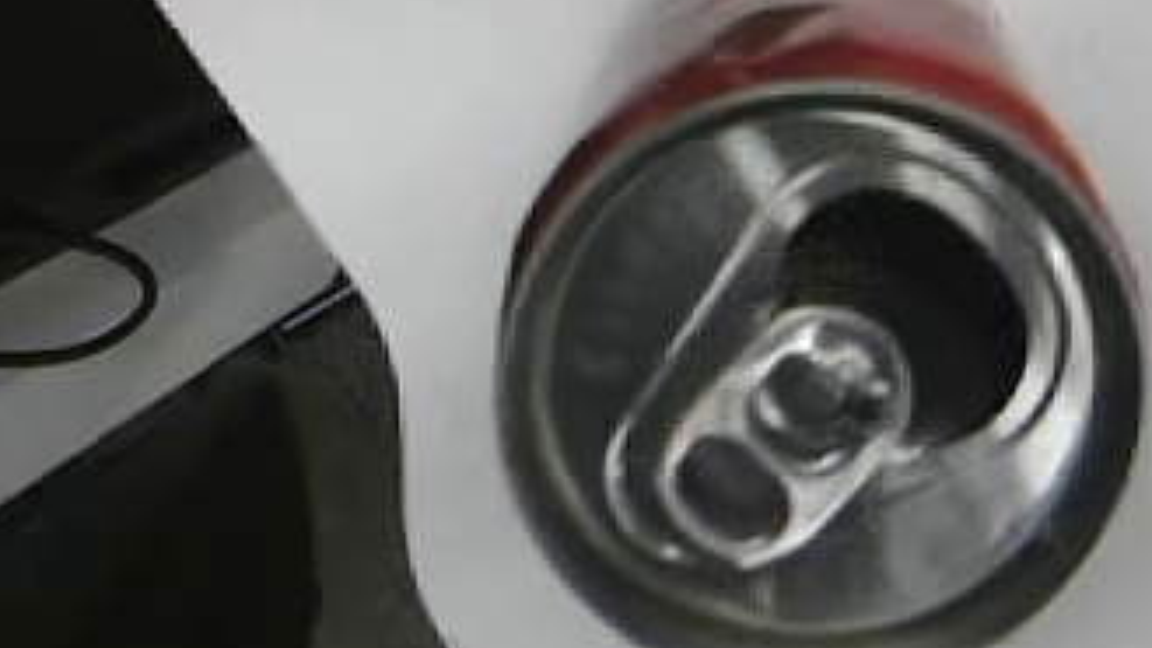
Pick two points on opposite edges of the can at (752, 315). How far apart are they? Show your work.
Real size: about 5.3 cm
Edge pixels: (505, 448), (1070, 145)
Size in the image = sqrt((1070 - 505)^2 + (448 - 145)^2) = 641 px
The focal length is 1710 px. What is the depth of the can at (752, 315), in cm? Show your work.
Distance = focal length * real size / size in the image = 1710 * 5.3 / 641 = 14.1 cm
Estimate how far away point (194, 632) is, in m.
0.098
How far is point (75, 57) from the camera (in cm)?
47.9
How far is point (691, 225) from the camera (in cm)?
13.9
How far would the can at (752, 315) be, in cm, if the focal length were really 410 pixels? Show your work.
Distance = focal length * real size / size in the image = 410 * 5.3 / 641 = 3.4 cm
